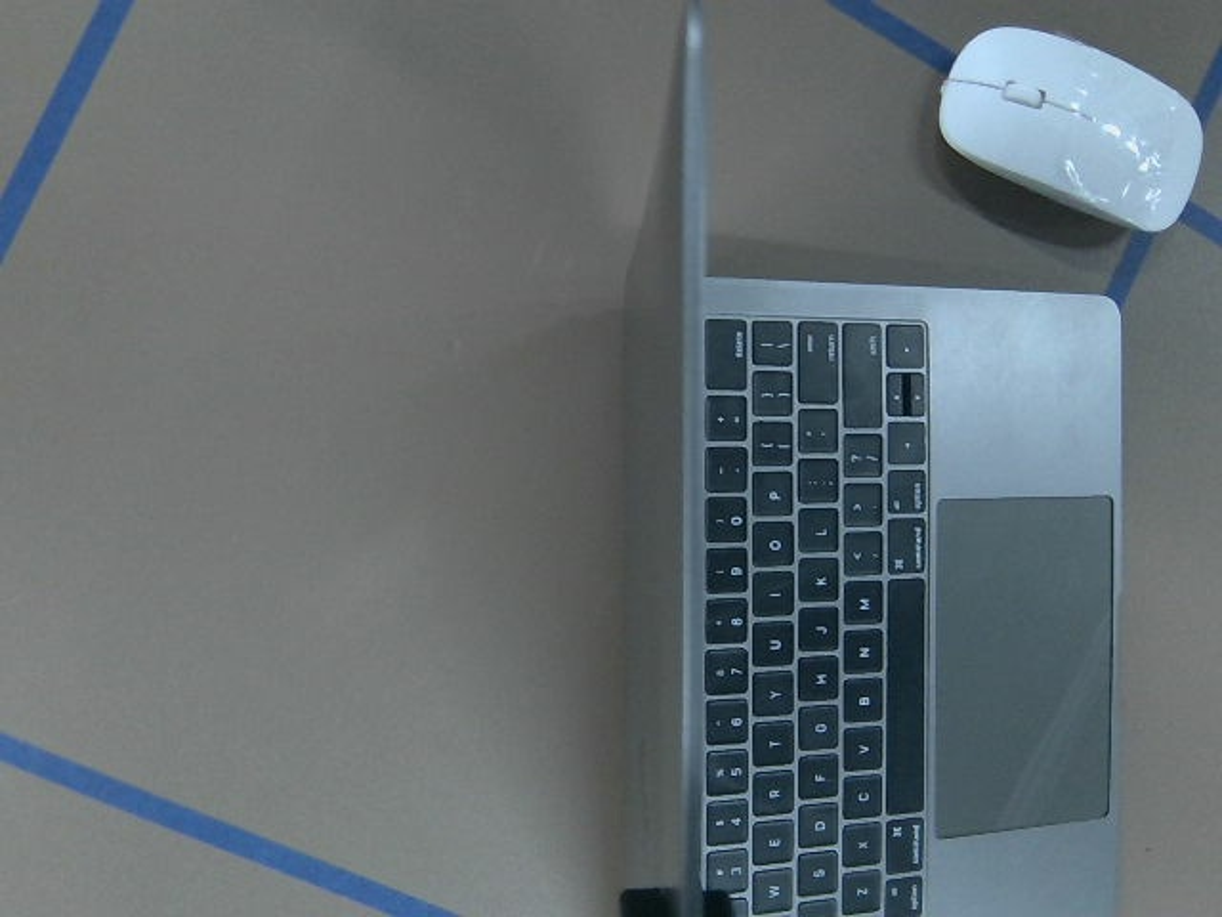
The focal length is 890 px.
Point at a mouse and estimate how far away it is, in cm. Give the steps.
Pixel: (1041, 109)
Edge pixels: (951, 70), (1196, 177)
Apparent size = √((1196 - 951)² + (177 - 70)²) = 267 px
Physical size ≈ 10.9 cm
Depth = focal length · physical size / apparent size = 890 · 10.9 / 267 = 36.3 cm
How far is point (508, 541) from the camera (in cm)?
34.9
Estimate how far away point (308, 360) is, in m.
0.33
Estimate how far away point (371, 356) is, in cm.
33.8
